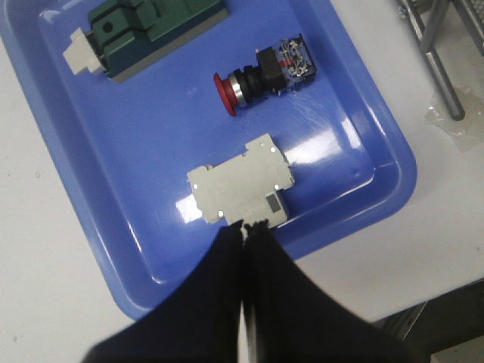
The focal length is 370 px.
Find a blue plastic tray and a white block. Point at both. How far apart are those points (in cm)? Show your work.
Blue plastic tray: at (135, 159), depth ≈ 34.0 cm
White block: at (240, 184), depth ≈ 28.6 cm
Gap in the image plane ≈ 9.8 cm
Depth gap = 34.0 - 28.6 = 5.4 cm
Total distance = √(gap in the image plane² + depth gap²) = √(9.8² + 5.4²) = 11.2 cm
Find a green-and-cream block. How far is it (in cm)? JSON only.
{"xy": [143, 29], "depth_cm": 30.1}
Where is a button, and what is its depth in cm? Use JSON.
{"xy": [265, 74], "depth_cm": 28.5}
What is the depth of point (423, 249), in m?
0.294
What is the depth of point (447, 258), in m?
0.290
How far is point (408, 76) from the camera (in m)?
0.302
